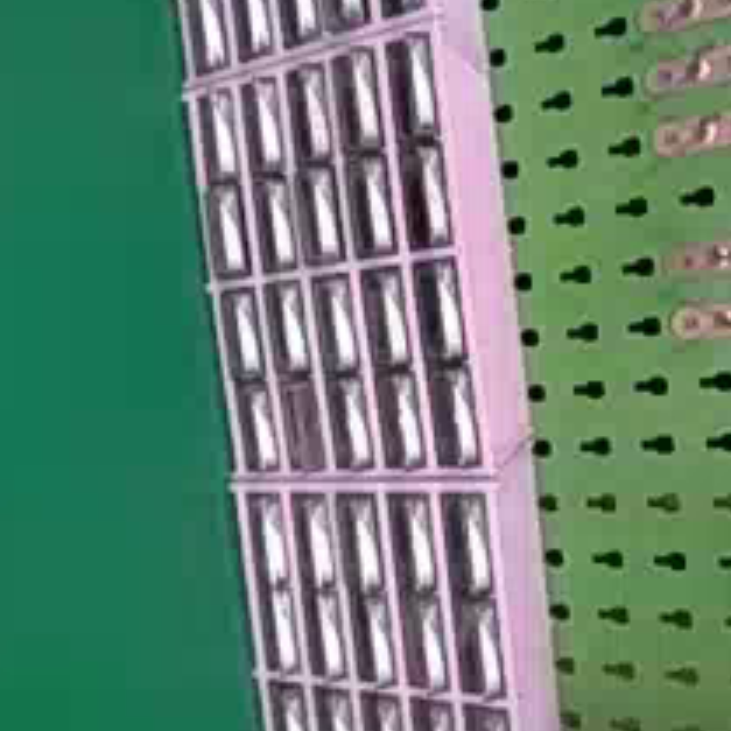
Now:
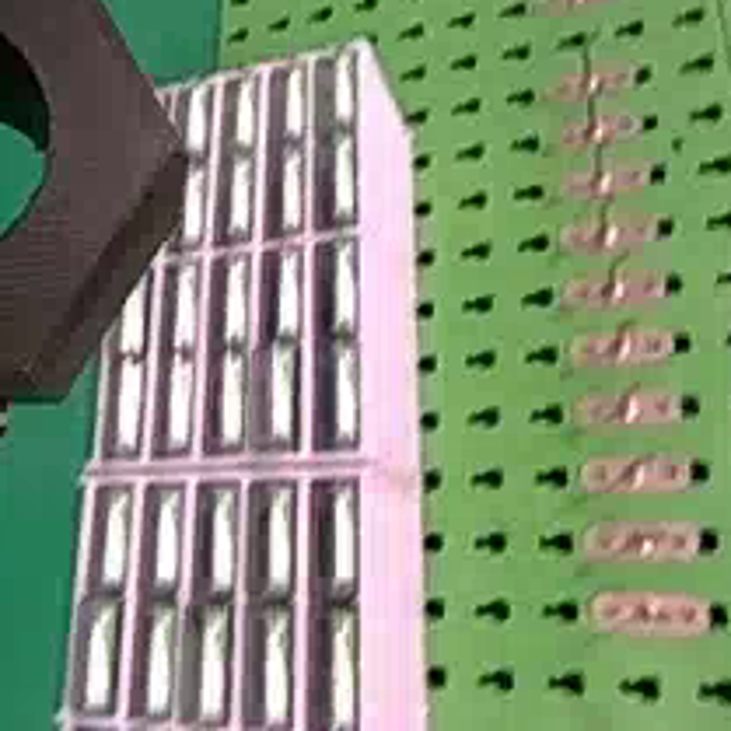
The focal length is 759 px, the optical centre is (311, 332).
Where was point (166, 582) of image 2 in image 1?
[273, 162]
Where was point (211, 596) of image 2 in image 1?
[313, 161]
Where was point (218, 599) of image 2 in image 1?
[319, 162]
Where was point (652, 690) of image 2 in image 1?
[709, 199]
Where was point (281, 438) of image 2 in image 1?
[353, 12]
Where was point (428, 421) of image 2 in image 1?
[489, 4]
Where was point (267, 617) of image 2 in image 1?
[364, 164]
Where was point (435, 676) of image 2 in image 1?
[515, 230]
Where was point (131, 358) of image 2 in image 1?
out of view
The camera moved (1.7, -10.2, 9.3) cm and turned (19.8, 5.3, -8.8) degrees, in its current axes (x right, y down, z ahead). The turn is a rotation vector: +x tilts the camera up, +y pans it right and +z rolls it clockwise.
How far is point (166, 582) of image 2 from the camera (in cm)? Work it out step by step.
In image 1: (273, 162)
Lens distortion: small
Corrected for the turn = (273, 162) rotated by (-19.8, -5.3, 8.8) degrees = (209, 417)
Shift in y = 417 - 582 = -165 px
Pixels from centre = 417 - 332 = 85 px
Depth = (focal length · move down - pixels from centre · move ahead) / shift = (759 · (-10.2) - 85 · 9.3) / (-165) = (-7741.8 - 790.5) / (-165) = -8532.3 / (-165) = 51.7 cm
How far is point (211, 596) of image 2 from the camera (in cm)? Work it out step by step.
In image 1: (313, 161)
Lens distortion: small
Corrected for the turn = (313, 161) rotated by (-19.8, -5.3, 8.8) degrees = (248, 422)
Shift in y = 422 - 596 = -174 px
Pixels from centre = 422 - 332 = 90 px
Depth = (focal length · move down - pixels from centre · move ahead) / shift = (759 · (-10.2) - 90 · 9.3) / (-174) = (-7741.8 - 837) / (-174) = -8578.8 / (-174) = 49.3 cm
